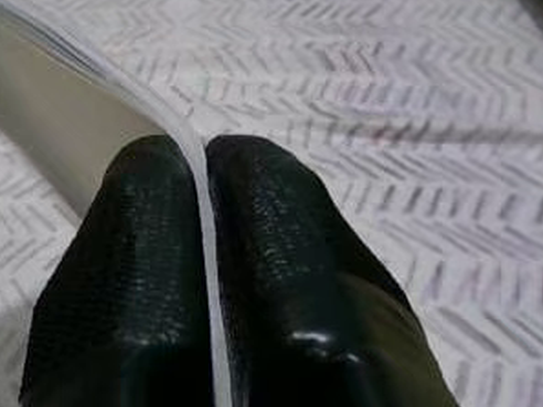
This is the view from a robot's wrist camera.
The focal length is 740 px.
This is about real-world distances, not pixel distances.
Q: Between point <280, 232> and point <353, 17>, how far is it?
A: 619 millimeters
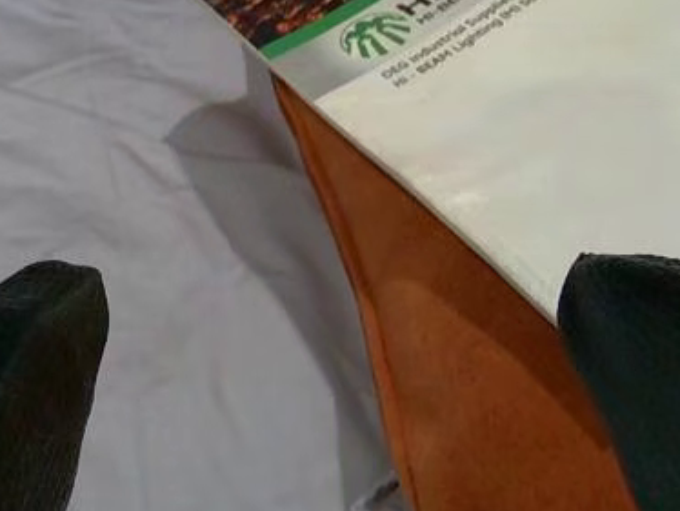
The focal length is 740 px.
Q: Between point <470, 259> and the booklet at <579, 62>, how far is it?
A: 75 millimeters
